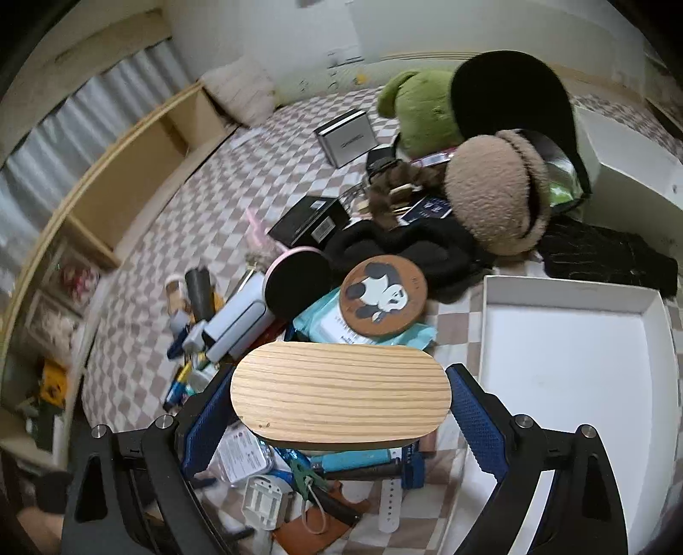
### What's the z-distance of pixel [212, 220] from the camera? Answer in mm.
563 mm.

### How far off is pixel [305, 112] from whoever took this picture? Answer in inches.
31.1 in.

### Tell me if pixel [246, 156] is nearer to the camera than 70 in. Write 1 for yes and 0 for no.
1

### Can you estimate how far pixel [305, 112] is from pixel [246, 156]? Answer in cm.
29.7 cm.

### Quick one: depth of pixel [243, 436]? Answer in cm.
26.3 cm.

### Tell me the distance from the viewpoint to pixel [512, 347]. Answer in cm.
23.8 cm.

